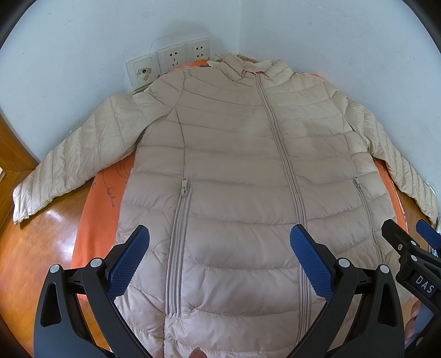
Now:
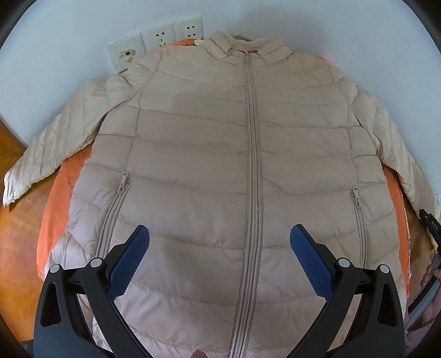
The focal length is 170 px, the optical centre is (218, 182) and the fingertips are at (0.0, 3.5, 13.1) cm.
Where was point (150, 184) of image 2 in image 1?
[214, 185]
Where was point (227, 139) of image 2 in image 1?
[263, 148]
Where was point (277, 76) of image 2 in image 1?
[285, 95]
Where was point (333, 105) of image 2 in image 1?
[332, 117]
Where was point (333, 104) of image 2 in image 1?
[331, 116]
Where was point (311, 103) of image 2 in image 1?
[315, 117]
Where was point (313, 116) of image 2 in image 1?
[319, 127]
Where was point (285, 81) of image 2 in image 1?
[292, 100]
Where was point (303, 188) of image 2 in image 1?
[322, 179]
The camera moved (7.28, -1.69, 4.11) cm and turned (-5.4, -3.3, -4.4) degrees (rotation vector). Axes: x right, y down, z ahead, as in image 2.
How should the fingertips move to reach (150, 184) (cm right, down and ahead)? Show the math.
Match in image 1: (214, 185)
Lens distortion: small
Without the rotation = (214, 185) rotated by (5.4, 3.3, 4.4) degrees = (224, 169)
Shift in x = 224 − 150 = 74 px
Pixels from centre = 224 − 218 = 6 px
Depth = (focal length × move right − pixels from centre × move ahead) / shift = (170 × 7.28 − 6 × 4.11) / 74 = (1237.6 − 24.66) / 74 = 1212.94 / 74 = 16.4 cm
Right of the camera ≈ -7.0 cm
Down from the camera ≈ 0.2 cm
From the fingertips = (right, down, depth) − fingertips = (-7.0, 0.2, 16.4) − (0.0, 3.5, 13.1) = (-7.0, -3.3, 3.3) cm
Would closing now pinch that exact spot? no
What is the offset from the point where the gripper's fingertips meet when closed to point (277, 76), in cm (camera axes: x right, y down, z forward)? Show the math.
Match in image 1: (285, 95)
Lens distortion: too large to triangulate
Estimated depth ≈ 24.0 cm
Right of the camera ≈ 10.2 cm
Down from the camera ≈ -18.3 cm
From the fingertips = (right, down, depth) − fingertips = (10.2, -18.3, 24.0) − (0.0, 3.5, 13.1) = (10.2, -21.8, 10.9) cm
Would closing now pinch that exact spot? no
